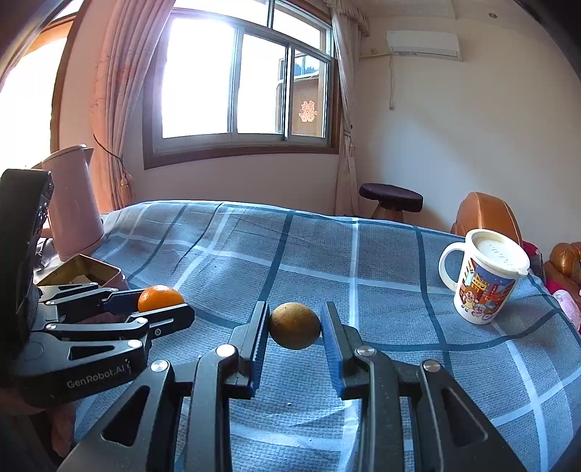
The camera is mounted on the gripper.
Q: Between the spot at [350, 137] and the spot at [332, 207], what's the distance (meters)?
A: Straight-line distance, the spot at [350, 137] to the spot at [332, 207]: 0.80 metres.
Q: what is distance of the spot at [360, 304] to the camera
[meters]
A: The distance between the camera and the spot at [360, 304] comes out to 0.25 metres.
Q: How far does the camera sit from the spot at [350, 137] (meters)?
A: In this image, the depth of the spot at [350, 137] is roughly 2.04 metres.
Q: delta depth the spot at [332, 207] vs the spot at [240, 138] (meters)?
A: Subtracting the depth of the spot at [240, 138] from that of the spot at [332, 207] gives 1.02 metres.
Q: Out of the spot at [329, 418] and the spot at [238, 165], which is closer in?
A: Depth-wise, of the spot at [329, 418] and the spot at [238, 165], the nearer is the spot at [329, 418].
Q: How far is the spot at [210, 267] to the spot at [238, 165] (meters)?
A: The spot at [210, 267] and the spot at [238, 165] are 1.25 metres apart.
